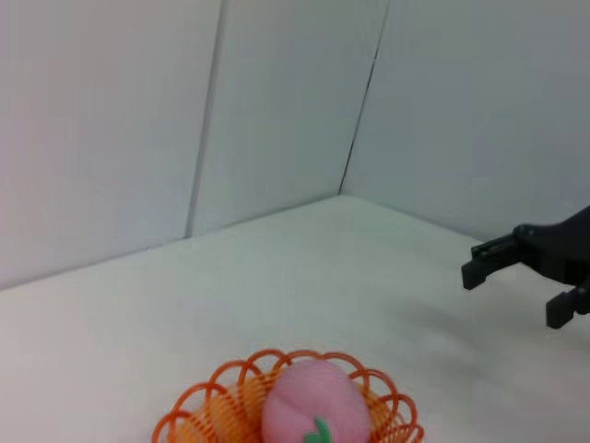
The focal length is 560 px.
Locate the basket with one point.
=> (207, 406)
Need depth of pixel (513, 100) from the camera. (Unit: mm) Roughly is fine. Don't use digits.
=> Seven hundred eighty-three millimetres
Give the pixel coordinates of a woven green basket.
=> Not in frame
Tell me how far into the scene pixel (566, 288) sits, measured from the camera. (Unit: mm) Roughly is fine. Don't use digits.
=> Seven hundred thirty-three millimetres
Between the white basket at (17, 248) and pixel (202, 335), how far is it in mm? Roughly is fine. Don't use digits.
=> Not found
